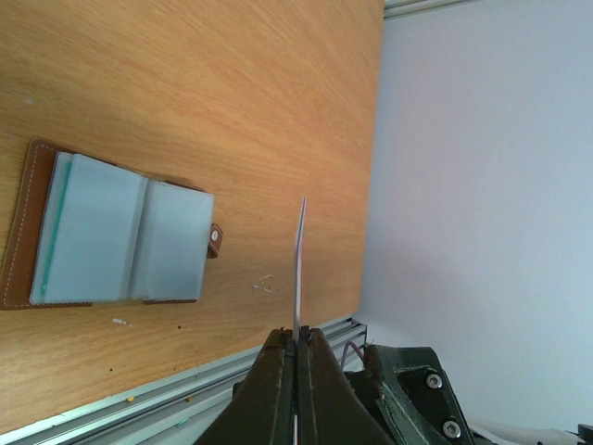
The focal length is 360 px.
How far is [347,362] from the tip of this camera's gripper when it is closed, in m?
0.66

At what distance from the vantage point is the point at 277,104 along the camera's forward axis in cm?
45.1

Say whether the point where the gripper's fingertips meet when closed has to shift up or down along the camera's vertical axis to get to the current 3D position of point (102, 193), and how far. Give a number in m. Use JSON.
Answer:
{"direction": "up", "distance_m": 0.052}

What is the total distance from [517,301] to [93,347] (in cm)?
68.7

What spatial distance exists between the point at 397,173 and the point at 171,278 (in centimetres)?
60.6

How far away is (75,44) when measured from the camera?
0.24m

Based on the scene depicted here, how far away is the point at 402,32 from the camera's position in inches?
32.24

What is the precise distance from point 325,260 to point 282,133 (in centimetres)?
23.4

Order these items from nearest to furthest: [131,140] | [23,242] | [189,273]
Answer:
[23,242] → [131,140] → [189,273]

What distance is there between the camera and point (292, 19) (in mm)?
469

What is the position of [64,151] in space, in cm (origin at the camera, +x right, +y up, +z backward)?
(-14.8, 4.4, -23.2)

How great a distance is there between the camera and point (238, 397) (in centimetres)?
6.1

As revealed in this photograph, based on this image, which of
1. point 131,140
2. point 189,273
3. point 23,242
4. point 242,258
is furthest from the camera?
point 242,258

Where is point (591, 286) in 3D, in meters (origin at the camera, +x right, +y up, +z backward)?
(0.506, -0.114, -0.610)

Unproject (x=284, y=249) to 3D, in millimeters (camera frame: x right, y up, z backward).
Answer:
(-12, -40, -486)

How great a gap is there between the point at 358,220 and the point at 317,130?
24.0 centimetres

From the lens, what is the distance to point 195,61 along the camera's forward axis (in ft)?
1.08

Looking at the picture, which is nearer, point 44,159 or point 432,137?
point 44,159

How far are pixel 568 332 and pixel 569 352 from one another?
3.4 centimetres

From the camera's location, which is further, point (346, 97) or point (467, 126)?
point (467, 126)

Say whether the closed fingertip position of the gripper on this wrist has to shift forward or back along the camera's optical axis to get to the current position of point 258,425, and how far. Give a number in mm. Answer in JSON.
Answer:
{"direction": "back", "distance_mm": 42}

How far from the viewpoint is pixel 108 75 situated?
25.9 centimetres

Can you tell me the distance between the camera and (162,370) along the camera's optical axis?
12.45 inches

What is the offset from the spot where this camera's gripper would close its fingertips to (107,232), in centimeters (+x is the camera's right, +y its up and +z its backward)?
(-13.1, 2.5, -15.6)

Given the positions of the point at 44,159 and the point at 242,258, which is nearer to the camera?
the point at 44,159

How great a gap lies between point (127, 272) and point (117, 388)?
0.09 metres

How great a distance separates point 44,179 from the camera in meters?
0.22
